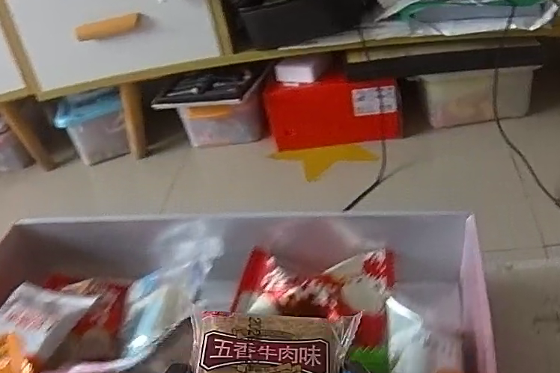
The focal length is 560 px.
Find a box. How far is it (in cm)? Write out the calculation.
Pixel: (331, 111)
Edges: (267, 116), (399, 101)
Size in the image = √((399 − 267)² + (116 − 101)²) = 133 px
Actual size ≈ 22.5 cm
Distance from the camera = focal length × actual size ÷ size in the image = 560 × 22.5 ÷ 133 = 94.7 cm
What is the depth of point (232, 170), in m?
0.976
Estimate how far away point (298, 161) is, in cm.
95.4
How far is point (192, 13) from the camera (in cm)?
83.4
